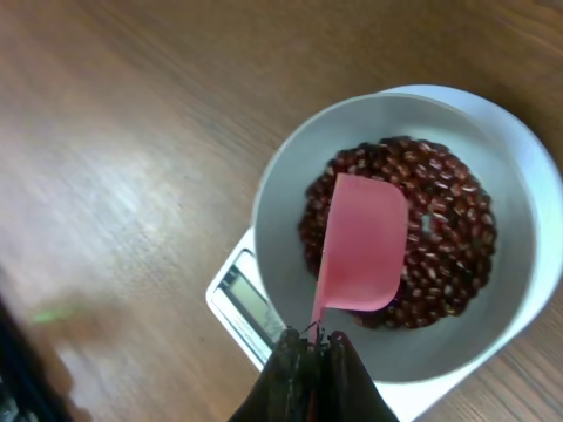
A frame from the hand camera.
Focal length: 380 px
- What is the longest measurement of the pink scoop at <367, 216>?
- around 1.7 inches
